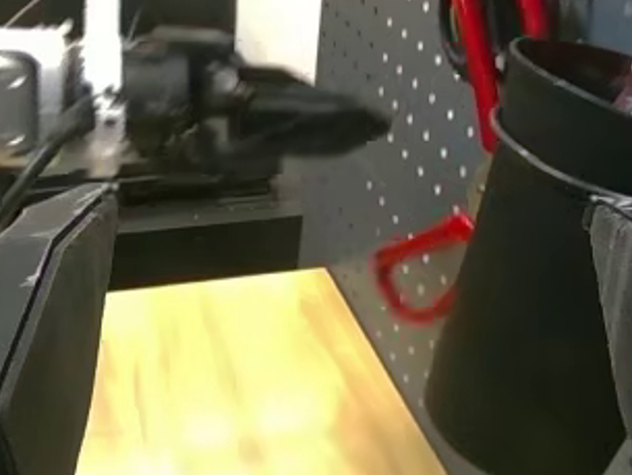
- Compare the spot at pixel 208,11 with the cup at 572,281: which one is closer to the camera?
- The cup at 572,281, it seems.
